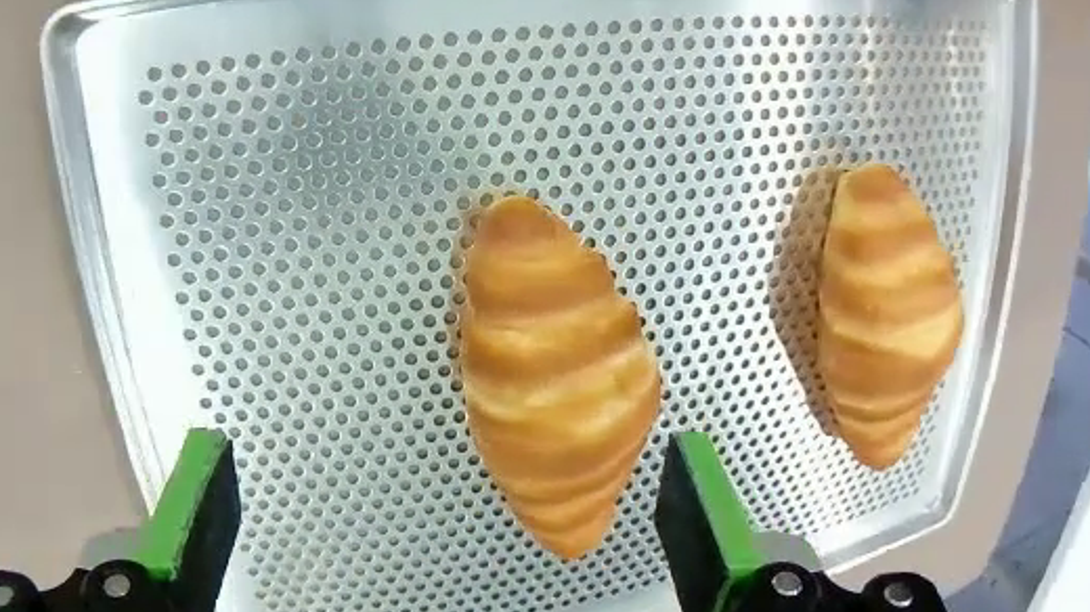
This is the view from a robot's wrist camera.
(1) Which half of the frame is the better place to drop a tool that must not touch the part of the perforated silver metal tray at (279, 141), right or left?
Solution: right
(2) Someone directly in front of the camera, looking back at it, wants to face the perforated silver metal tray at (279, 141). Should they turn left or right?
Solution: right
